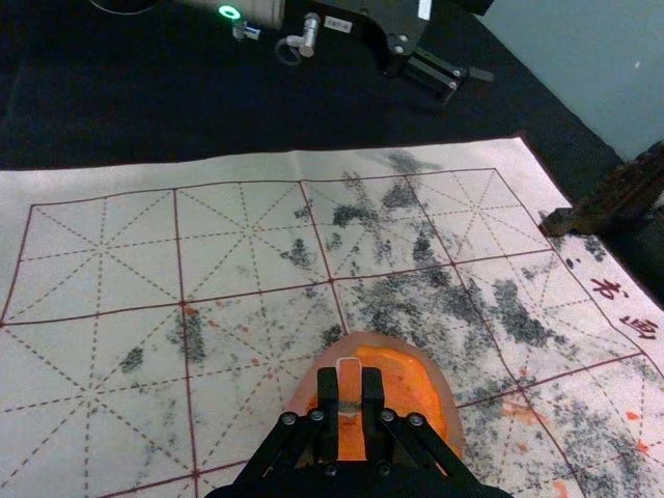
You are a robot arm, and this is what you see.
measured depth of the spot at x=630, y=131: 43 centimeters
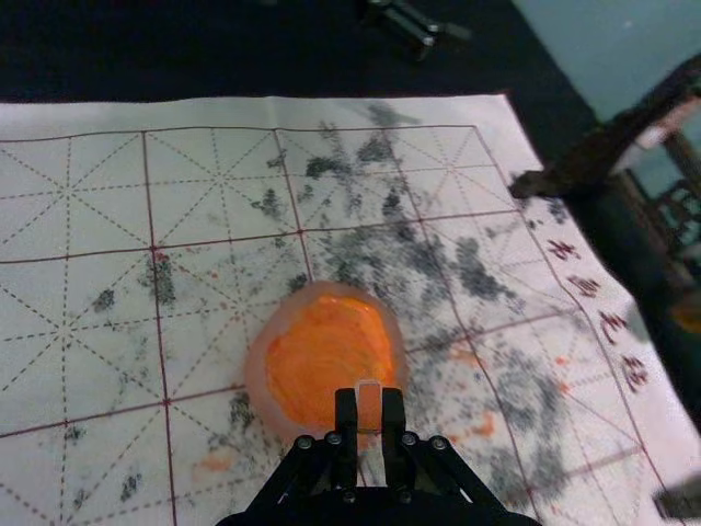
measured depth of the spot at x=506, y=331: 31 centimeters
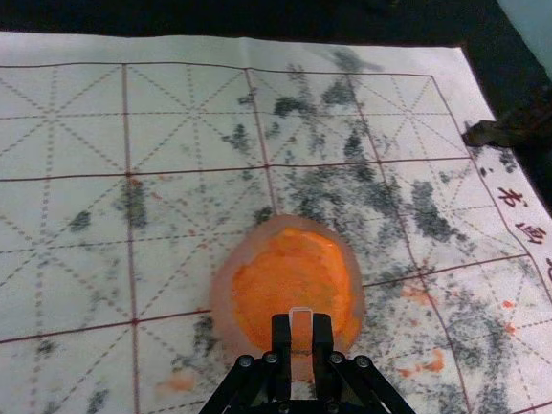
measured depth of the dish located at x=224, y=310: 22 centimeters
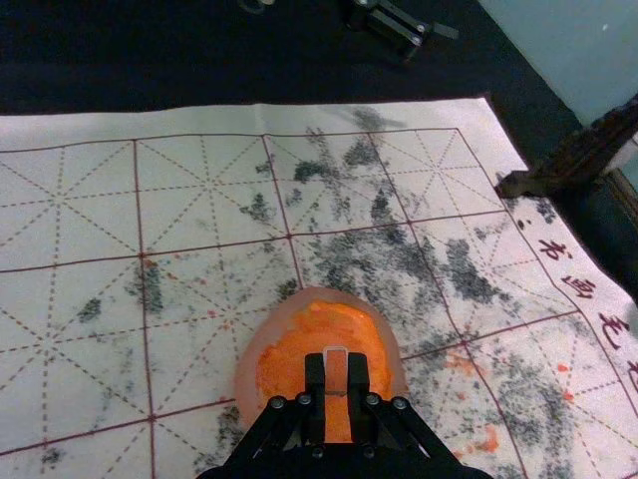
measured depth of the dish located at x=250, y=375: 21 centimeters
